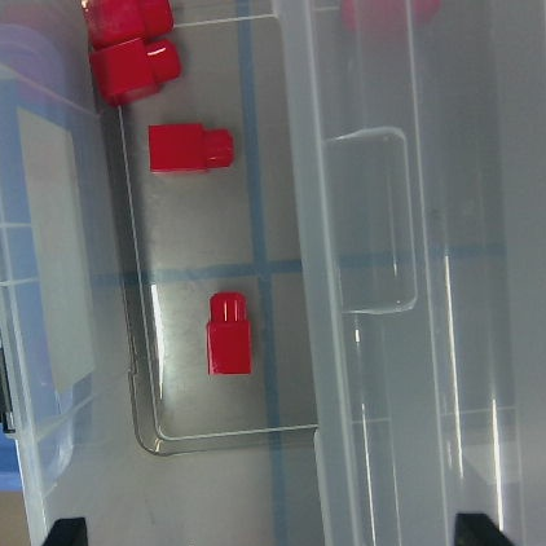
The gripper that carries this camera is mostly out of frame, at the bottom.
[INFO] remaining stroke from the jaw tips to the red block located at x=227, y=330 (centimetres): 26.6
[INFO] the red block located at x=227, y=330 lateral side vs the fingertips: left
